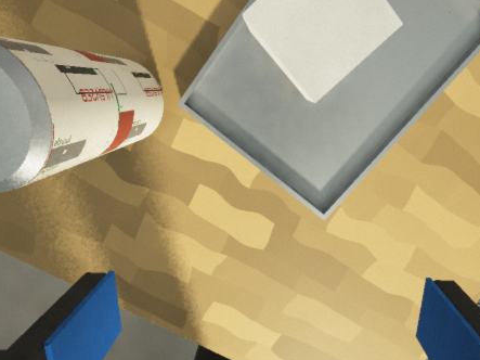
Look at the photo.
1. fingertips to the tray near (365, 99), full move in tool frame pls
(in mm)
right: 62, then up: 49, then forward: 164
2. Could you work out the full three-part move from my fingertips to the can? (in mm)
left: 78, then up: 49, then forward: 34
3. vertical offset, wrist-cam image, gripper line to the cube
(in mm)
up: 87
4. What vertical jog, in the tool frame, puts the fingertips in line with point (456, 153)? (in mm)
up: 12
